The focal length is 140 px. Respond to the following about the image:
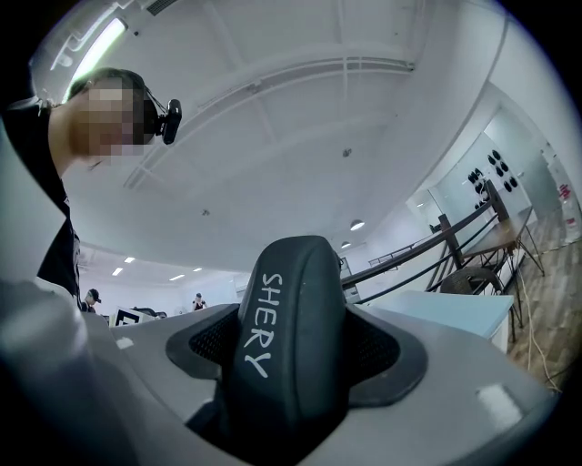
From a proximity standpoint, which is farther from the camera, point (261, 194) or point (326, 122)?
point (261, 194)

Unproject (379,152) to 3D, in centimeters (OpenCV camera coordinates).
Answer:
(249.8, -237.0, 309.8)

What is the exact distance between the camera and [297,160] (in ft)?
9.375

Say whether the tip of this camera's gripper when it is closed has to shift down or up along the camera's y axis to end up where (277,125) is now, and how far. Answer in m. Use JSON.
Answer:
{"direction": "up", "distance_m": 2.000}

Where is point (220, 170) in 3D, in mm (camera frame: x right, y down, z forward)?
(-1376, -1332, 2432)

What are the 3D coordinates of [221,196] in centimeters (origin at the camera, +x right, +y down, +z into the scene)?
(-162.8, -98.9, 303.6)

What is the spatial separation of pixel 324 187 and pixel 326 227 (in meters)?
2.741

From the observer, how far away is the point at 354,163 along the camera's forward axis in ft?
10.909

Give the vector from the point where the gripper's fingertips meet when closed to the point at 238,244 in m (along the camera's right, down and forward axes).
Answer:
(-1.876, 0.197, 4.827)

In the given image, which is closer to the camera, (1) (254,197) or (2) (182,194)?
(2) (182,194)

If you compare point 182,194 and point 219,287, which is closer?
point 182,194

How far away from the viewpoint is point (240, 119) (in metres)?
1.701

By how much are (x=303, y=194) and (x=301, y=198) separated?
19.7 cm

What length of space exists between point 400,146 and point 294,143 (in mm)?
2552

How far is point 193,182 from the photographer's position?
7.779 feet

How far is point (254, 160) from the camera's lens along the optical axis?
2528mm

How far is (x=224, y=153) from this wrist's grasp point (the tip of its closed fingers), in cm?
281.4

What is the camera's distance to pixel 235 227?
444.2 centimetres

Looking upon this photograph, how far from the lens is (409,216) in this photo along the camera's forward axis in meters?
3.580

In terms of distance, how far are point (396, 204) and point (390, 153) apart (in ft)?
5.427

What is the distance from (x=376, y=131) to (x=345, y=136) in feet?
2.828

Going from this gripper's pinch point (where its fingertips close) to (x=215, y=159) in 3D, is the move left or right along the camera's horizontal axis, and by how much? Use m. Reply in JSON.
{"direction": "left", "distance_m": 1.348}

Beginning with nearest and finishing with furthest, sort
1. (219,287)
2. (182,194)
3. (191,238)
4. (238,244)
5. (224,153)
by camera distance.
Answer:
(224,153), (182,194), (191,238), (238,244), (219,287)

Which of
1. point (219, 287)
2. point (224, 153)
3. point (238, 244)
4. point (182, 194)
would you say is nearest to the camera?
point (224, 153)

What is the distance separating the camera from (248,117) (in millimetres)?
1727

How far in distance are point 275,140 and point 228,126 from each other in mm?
875

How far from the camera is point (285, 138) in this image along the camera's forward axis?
229.9 cm
